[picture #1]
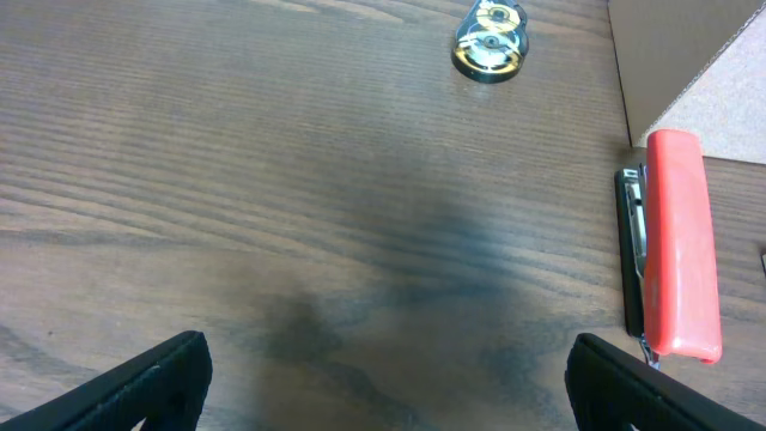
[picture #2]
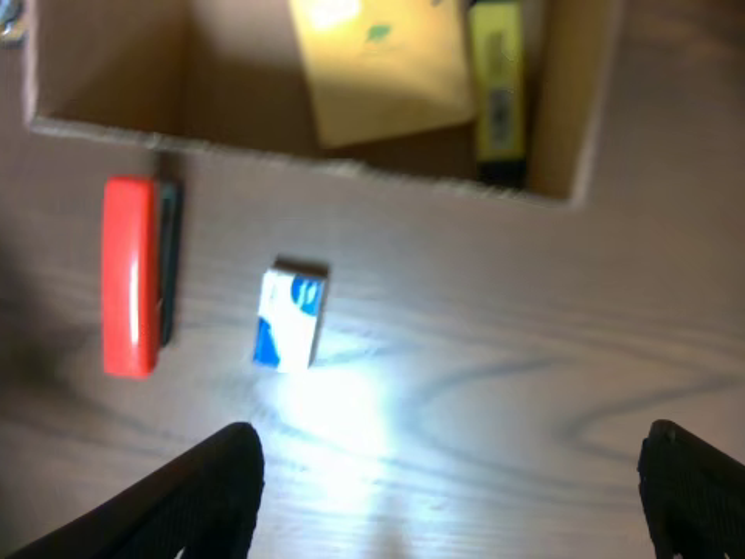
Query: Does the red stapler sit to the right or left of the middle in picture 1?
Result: Right.
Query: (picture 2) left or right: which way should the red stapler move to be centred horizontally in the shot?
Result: Right.
